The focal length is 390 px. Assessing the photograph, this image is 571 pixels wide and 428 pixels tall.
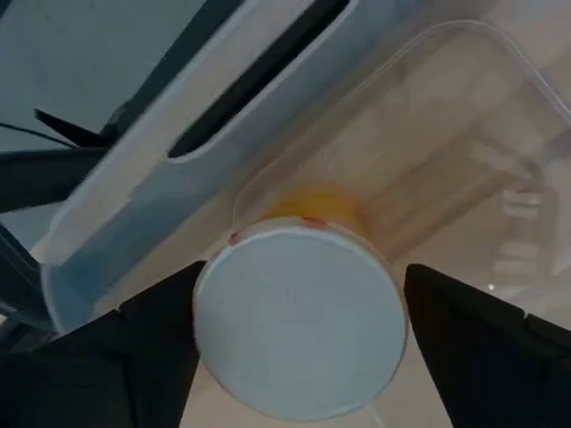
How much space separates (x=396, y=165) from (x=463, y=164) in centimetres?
2.2

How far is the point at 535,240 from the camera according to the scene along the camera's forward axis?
128 mm

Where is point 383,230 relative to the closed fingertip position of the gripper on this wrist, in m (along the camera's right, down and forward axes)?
(0.027, -0.014, 0.032)

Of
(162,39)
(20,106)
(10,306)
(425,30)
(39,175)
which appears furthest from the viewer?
(20,106)

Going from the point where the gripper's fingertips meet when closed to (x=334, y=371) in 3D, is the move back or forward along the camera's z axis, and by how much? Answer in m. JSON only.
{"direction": "back", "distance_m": 0.033}

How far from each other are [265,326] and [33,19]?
1.40 m

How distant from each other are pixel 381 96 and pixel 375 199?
3.6 centimetres

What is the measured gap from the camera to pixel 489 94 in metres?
0.12

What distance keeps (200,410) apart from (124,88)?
1073 millimetres

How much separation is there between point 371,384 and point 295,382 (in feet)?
0.05

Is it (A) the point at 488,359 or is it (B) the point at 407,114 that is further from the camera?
(B) the point at 407,114

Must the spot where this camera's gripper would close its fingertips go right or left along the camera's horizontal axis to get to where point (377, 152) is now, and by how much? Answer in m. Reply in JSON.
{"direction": "right", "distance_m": 0.024}

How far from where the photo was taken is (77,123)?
1132mm

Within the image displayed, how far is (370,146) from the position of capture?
0.14 metres

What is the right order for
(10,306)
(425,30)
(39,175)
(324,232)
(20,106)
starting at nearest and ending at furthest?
1. (324,232)
2. (425,30)
3. (10,306)
4. (39,175)
5. (20,106)

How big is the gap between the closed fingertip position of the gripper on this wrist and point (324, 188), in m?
0.05

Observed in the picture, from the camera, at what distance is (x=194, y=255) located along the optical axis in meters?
0.16

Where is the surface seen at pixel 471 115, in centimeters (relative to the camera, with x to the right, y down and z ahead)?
(6.1, -3.2, 12.6)

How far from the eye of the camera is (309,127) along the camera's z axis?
0.14m

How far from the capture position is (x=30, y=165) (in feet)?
0.66

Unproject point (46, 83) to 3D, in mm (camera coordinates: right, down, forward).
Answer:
(-715, -391, 1140)

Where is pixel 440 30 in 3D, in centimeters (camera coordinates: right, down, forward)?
(4.9, -5.8, 12.2)

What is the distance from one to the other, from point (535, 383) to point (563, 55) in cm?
10.3

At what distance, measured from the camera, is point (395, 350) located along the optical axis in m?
0.07

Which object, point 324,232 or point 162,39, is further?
point 162,39

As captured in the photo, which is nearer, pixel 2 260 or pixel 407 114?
pixel 407 114

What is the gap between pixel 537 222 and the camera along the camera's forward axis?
12.7 centimetres
